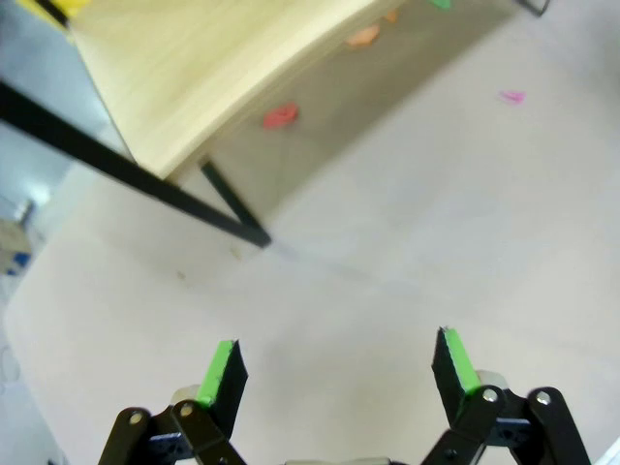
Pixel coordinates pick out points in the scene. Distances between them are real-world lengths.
Distance of the spot at (30, 179) relative to the spot at (137, 215)? Round it. Answer in a sentence.

Measured in 3D, the distance from the spot at (137, 215) to the spot at (30, 179) is 206 cm.

whether the spot at (175, 86) is farther from the viewer than the spot at (249, 288)

no

Does the spot at (30, 179) appear deeper in the image than the spot at (207, 183)?

yes

Estimate, in the real 3D scene, the distance from the spot at (207, 183) to the spot at (249, 288). Round it. Answer in a sentence.

Measured point to point, the spot at (207, 183) and the spot at (249, 288) are 11 cm apart.

I'm wondering how far the spot at (378, 161) is from the spot at (175, 86). Round it. Reply in plain English.

Straight-line distance, the spot at (175, 86) to the spot at (378, 161): 19 cm.

The spot at (378, 161) is how far from the camera? Round it. Answer in a sentence.

The estimated depth of the spot at (378, 161) from the camera is 30 cm.

The spot at (137, 215) — depth? Round it. Answer in a sentence.

Along the camera's viewing axis, the spot at (137, 215) is 34 cm out.

What distance separates the spot at (110, 181) from the camera? Round it. Answer in a sentence.

Along the camera's viewing axis, the spot at (110, 181) is 35 cm out.

